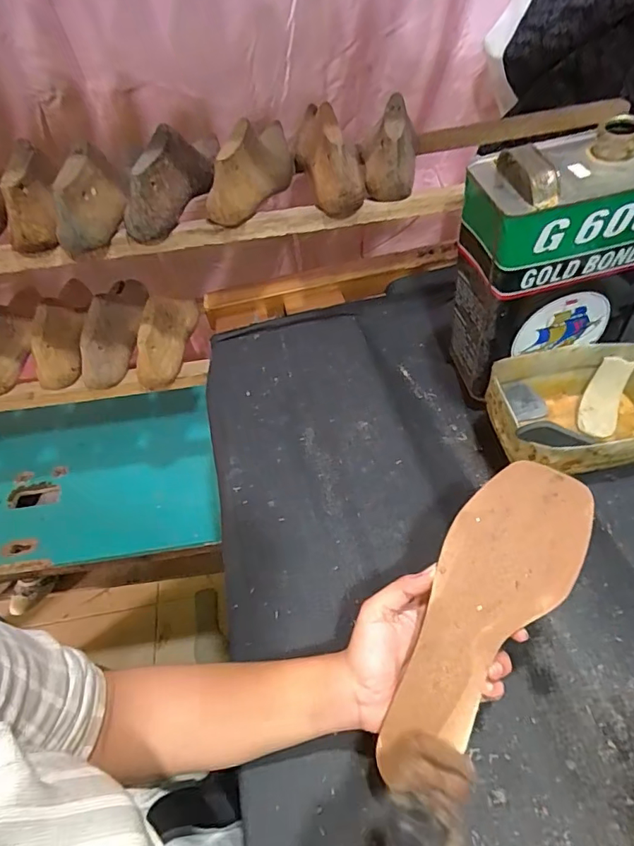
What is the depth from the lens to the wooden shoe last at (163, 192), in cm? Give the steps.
Opposite edges: (201, 151), (130, 238)
Physical size across the line of sight ≈ 12.7 cm
Size in the image = sqrt((201 - 130)^2 + (238 - 151)^2) = 112 px
Focal length ≈ 490 px
Depth = focal length * physical size / size in the image = 490 * 12.7 / 112 = 55.6 cm
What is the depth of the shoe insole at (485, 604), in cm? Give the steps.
Opposite edges: (552, 468), (392, 785)
Physical size across the line of sight ≈ 24.0 cm
Size in the image = sqrt((552 - 392)^2 + (785 - 468)^2) = 355 px
Depth = focal length * physical size / size in the image = 490 * 24.0 / 355 = 33.1 cm
